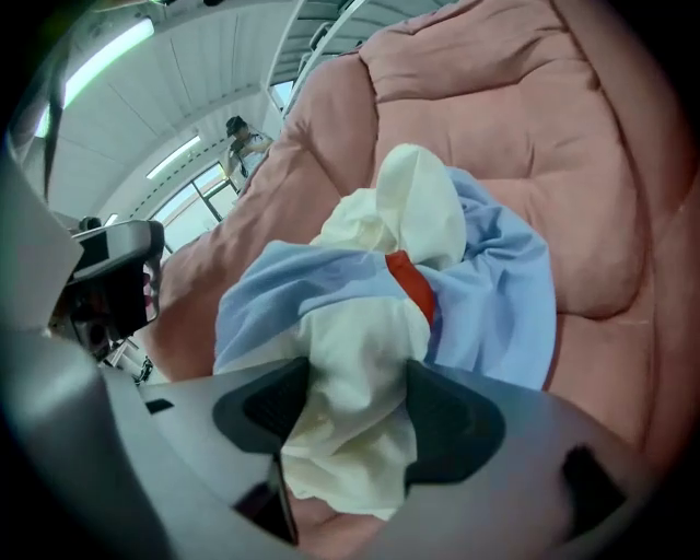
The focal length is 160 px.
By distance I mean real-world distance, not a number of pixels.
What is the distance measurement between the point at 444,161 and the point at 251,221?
26.7 centimetres

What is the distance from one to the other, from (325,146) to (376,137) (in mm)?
89

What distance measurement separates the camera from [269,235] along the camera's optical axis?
19.3cm

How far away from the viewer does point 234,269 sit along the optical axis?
17.7 cm

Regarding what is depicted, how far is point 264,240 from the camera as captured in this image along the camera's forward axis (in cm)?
19.0

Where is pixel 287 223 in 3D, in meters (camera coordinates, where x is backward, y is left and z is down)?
(-0.201, 0.088, -0.074)

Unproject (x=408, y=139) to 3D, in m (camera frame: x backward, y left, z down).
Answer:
(-0.190, -0.079, -0.205)

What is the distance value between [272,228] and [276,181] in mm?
79

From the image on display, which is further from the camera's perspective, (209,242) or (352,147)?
(352,147)

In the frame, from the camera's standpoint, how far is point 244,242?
18.2 cm

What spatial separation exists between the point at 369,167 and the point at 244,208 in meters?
0.203

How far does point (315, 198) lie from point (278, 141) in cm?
14.3

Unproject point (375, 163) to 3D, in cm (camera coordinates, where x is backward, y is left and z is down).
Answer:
(-23.2, -3.5, -18.8)

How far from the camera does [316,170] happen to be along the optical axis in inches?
9.09

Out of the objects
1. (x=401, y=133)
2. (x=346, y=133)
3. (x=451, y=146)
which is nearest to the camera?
(x=451, y=146)

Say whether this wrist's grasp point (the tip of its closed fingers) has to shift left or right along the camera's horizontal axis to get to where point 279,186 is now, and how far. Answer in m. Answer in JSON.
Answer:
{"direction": "left", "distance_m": 0.099}

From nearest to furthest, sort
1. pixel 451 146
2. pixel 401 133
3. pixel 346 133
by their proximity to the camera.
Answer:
pixel 451 146
pixel 401 133
pixel 346 133

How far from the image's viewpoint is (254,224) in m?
0.190

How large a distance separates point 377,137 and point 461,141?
13.8 centimetres

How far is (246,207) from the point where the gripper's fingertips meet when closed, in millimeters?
229

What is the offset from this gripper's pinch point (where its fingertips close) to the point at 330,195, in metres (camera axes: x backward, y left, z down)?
(-0.133, 0.029, -0.186)

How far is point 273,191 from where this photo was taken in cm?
20.3

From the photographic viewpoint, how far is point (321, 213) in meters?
0.227

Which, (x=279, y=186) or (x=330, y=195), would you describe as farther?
(x=330, y=195)

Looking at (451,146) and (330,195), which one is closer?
(451,146)

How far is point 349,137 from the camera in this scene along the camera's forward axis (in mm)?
220
